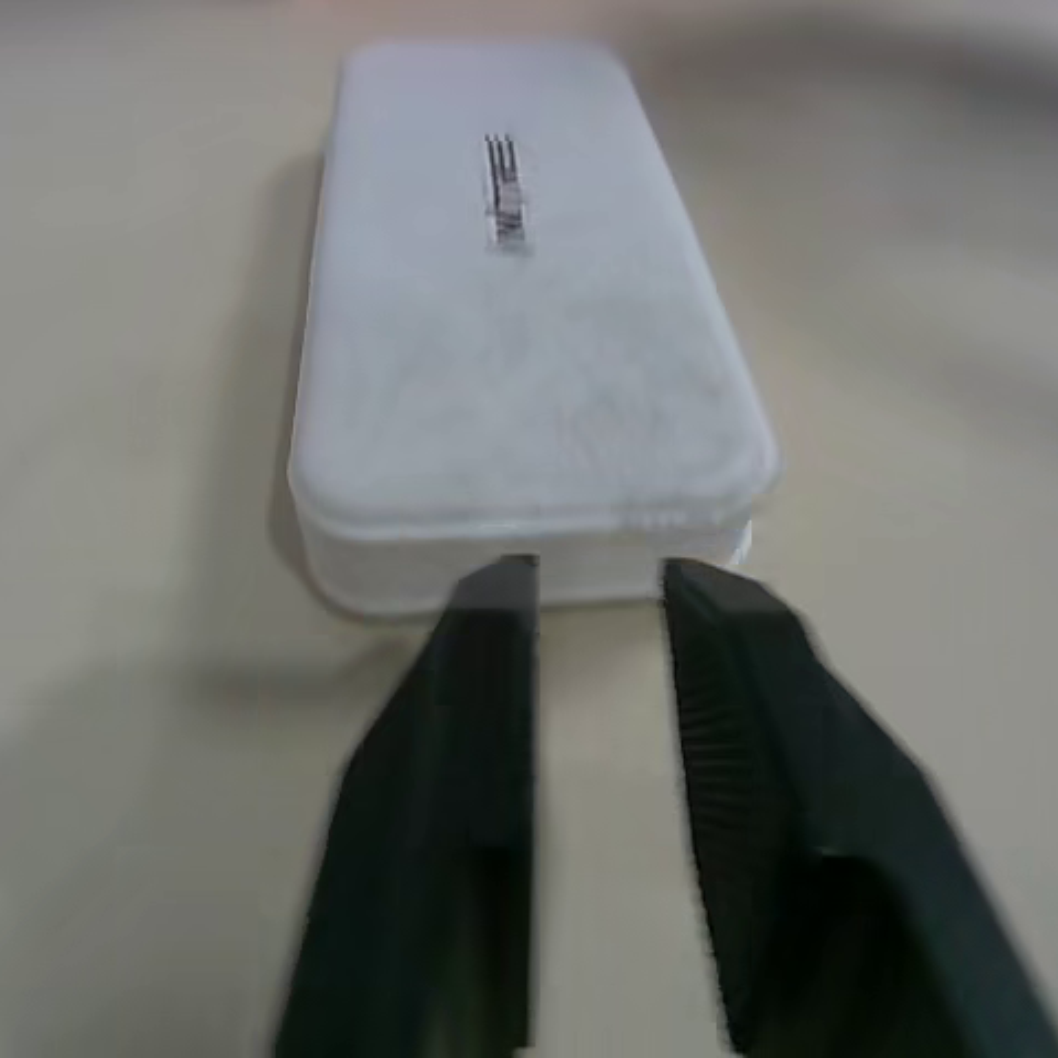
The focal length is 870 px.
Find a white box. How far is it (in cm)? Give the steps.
Position in the image: (527, 384)
Edge pixels: (307, 333), (722, 306)
Span in pixels = √((722 − 307)² + (333 − 306)²) = 416 px
Physical span ≈ 7.5 cm
Distance = focal length × physical span ÷ span in pixels = 870 × 7.5 ÷ 416 = 15.7 cm
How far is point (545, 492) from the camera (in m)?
0.131
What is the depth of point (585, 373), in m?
0.146
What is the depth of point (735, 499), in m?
0.136
